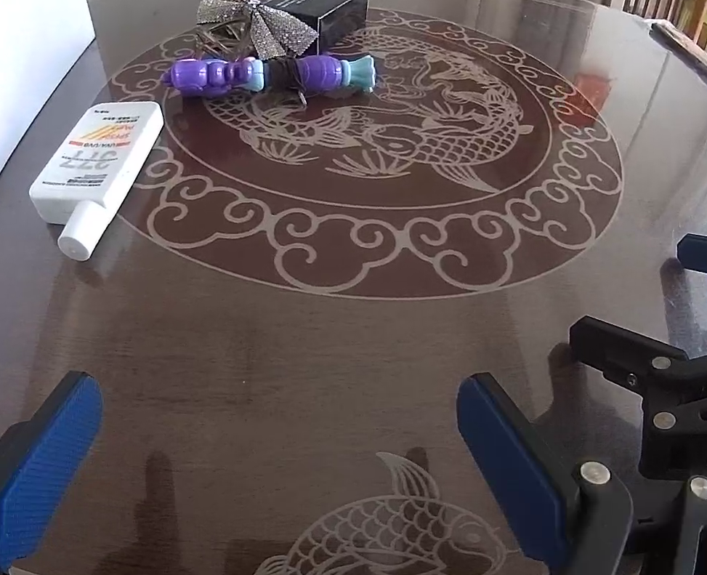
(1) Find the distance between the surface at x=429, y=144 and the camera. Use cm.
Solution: 23.6cm.
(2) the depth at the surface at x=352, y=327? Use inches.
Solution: 6.5in.
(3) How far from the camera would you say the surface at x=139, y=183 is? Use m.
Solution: 0.203m.
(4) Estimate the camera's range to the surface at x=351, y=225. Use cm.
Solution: 19.5cm.
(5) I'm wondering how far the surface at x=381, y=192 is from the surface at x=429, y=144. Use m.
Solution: 0.052m.
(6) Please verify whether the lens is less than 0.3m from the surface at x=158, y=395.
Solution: Yes.
